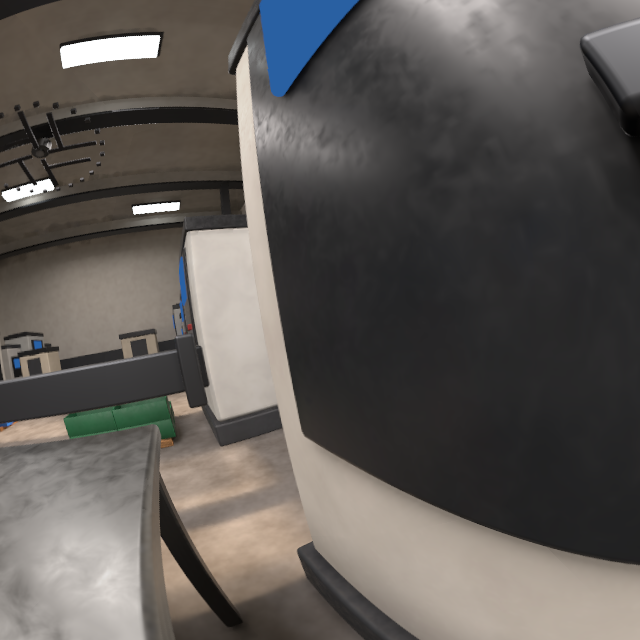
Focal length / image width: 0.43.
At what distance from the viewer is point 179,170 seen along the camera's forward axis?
6.53 m

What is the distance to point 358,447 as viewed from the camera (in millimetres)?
360

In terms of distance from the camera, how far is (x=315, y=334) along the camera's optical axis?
41.4 centimetres

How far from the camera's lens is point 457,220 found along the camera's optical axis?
19.0 centimetres

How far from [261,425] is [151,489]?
2.30 meters

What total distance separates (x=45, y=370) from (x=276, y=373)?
853.4 cm

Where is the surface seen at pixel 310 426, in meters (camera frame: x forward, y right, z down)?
(0.486, -0.018, 0.198)

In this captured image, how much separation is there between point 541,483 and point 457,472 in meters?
0.09

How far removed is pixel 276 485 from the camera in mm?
1564

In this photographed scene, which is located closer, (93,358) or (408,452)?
(408,452)

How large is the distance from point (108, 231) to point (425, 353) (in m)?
11.21

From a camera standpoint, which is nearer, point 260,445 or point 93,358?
point 260,445

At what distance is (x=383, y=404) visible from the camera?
0.996ft

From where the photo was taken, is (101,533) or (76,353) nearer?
(101,533)

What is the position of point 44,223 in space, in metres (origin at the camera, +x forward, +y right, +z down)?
(5.782, -9.740, -3.412)

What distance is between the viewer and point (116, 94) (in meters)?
2.96

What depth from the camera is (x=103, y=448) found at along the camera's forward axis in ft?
1.41

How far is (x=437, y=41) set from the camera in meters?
0.14

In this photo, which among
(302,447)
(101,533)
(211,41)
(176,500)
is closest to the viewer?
(101,533)

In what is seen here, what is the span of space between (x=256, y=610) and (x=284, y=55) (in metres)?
1.58

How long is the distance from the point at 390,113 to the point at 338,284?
212 mm

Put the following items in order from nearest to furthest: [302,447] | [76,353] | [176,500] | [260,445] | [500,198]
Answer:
1. [500,198]
2. [302,447]
3. [176,500]
4. [260,445]
5. [76,353]

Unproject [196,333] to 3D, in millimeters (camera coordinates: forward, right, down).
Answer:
(2480, -1195, 131)
